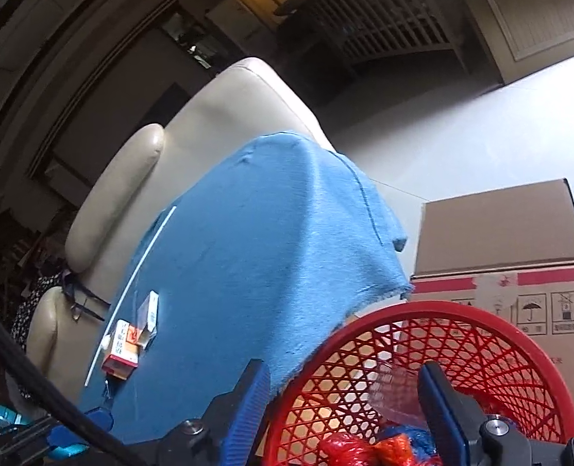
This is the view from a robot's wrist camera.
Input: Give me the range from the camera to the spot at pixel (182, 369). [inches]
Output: 12.1 inches
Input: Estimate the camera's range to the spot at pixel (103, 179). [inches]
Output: 33.1 inches
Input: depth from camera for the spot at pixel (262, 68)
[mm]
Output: 887 millimetres
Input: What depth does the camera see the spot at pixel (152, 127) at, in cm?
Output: 87.0 centimetres
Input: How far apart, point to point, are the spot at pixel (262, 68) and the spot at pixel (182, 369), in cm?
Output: 87.2 centimetres
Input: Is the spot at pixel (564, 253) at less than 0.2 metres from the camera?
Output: No
